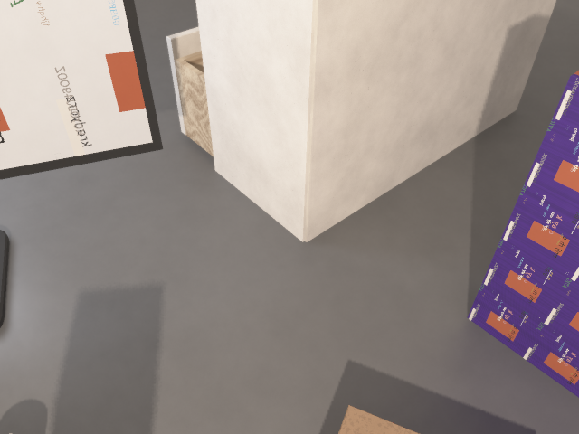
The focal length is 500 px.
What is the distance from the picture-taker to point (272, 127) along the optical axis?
55.7 cm

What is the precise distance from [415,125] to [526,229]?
0.254 metres

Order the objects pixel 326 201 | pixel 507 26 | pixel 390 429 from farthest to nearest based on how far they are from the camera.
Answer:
pixel 507 26, pixel 326 201, pixel 390 429

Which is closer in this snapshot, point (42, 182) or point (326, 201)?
point (326, 201)

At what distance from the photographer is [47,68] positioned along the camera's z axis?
43.5 cm

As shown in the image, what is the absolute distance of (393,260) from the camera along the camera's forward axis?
0.601 m

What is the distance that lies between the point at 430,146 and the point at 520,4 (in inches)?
8.46

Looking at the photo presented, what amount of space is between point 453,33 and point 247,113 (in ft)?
0.854

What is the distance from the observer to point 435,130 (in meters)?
0.694

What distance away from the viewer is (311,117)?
1.642 feet

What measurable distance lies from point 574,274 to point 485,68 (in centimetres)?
37.7

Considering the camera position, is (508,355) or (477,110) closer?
(508,355)

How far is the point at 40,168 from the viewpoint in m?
0.495

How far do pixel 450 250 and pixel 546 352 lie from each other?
0.550 ft

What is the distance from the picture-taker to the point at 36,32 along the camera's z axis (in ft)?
1.356

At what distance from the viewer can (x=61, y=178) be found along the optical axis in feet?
2.321

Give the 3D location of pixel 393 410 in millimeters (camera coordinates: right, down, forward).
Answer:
(96, 179, 466)

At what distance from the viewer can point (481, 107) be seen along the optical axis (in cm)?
75.5

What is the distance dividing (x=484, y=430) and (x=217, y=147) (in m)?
0.460

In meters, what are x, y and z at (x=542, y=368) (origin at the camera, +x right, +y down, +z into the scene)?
(0.248, 0.149, 0.493)

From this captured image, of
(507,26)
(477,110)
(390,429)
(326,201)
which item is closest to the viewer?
(390,429)

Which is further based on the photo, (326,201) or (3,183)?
(3,183)

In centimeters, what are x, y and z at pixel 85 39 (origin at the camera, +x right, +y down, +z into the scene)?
(-17.4, -15.2, 43.0)
